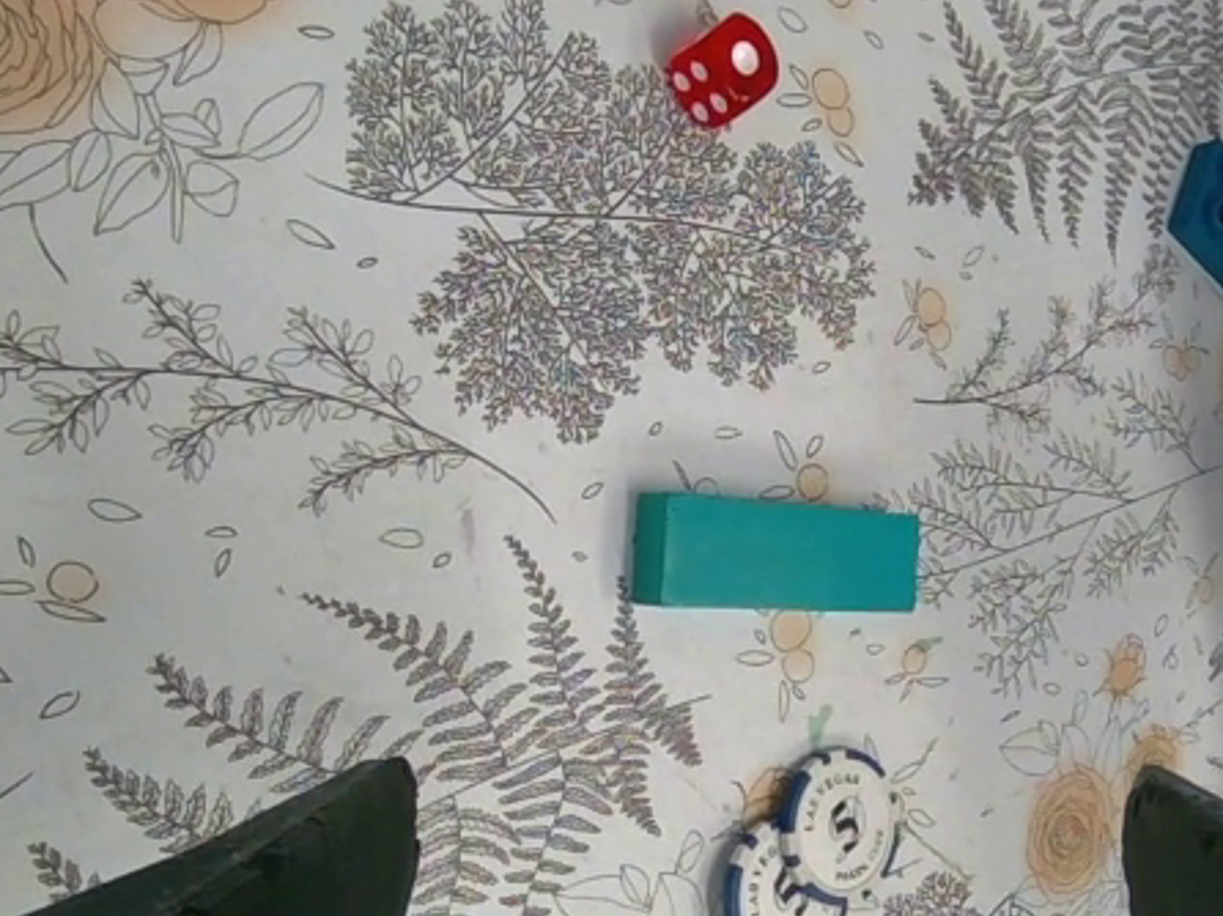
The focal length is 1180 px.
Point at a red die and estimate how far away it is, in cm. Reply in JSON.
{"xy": [719, 72], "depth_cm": 25.3}
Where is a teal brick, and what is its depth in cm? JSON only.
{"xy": [771, 552], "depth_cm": 27.5}
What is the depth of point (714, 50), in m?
0.252
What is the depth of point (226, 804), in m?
0.221
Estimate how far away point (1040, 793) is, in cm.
35.6
